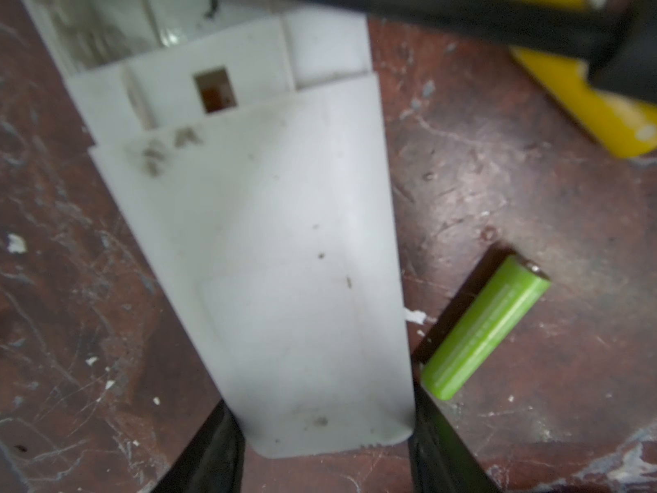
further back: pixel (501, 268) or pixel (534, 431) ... pixel (534, 431)
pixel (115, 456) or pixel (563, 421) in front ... pixel (563, 421)
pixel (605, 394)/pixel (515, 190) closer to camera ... pixel (515, 190)
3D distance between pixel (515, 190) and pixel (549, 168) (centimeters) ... 0.8
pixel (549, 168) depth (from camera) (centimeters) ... 6.2
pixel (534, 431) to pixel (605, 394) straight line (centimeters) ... 2.6
